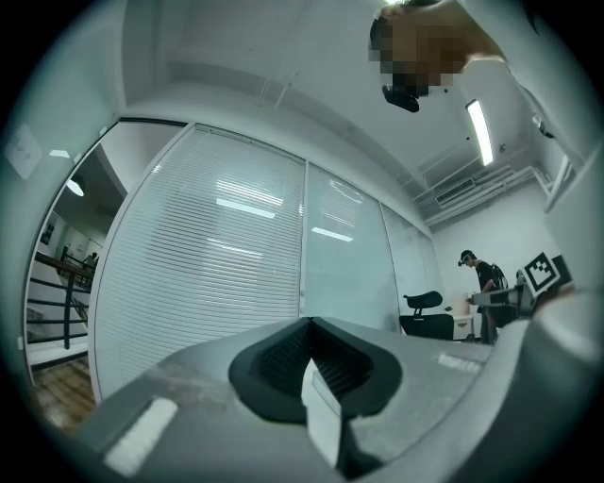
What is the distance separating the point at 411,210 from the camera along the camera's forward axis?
225.2cm

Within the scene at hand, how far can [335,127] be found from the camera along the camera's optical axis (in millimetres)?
1771

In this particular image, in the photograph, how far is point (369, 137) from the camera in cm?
176.6

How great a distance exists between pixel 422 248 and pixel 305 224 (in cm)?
222.8

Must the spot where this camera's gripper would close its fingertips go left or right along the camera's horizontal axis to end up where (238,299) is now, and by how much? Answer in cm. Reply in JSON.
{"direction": "left", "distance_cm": 33.3}

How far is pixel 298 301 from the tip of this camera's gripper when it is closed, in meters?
0.718

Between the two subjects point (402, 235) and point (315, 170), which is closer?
point (315, 170)

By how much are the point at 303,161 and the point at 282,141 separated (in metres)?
0.312

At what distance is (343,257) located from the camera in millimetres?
1049

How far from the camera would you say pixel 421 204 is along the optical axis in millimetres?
2607

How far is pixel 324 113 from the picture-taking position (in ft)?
5.224

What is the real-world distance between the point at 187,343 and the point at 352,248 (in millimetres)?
1211

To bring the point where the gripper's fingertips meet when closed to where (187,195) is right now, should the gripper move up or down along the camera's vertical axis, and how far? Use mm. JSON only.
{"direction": "up", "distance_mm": 338}

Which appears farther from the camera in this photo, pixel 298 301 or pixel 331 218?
pixel 331 218

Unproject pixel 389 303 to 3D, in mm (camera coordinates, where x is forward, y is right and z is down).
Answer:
(1128, 766, 538)

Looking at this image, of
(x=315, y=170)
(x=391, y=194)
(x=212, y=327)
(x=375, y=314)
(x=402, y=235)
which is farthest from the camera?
(x=391, y=194)

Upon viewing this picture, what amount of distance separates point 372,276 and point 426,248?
189.8 cm

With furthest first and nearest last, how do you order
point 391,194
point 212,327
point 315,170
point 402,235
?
1. point 391,194
2. point 402,235
3. point 315,170
4. point 212,327

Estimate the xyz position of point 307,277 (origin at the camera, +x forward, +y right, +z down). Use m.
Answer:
(0.854, 0.015, 0.206)

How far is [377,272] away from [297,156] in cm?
129.9

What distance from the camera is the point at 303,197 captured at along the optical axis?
1.084 metres

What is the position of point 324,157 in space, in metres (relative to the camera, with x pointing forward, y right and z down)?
(1.439, 0.217, -0.976)

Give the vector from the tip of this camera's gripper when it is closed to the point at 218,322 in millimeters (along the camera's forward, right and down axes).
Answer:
(443, -408, 309)

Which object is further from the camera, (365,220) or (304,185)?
(365,220)

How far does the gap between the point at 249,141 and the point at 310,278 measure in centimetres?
123.9

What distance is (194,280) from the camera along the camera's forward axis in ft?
1.864

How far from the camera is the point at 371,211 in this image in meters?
1.493
